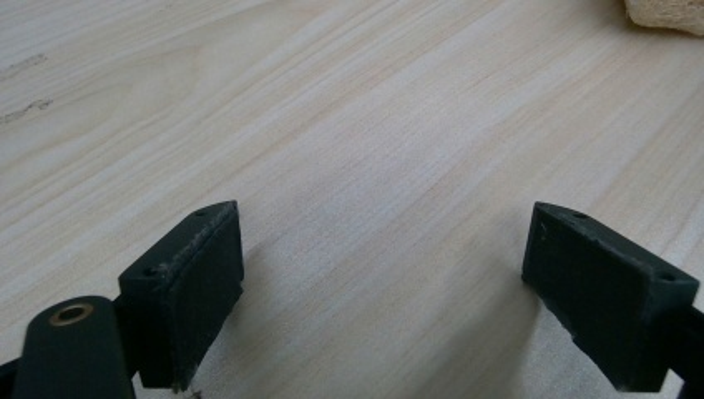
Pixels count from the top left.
Is it point (314, 353) or point (224, 90) that's closer to the camera?
It's point (314, 353).
Point (495, 35) further away than point (469, 127)?
Yes
For this image, is the camera closer to point (105, 228) or not, when compared with point (498, 19)?
Yes
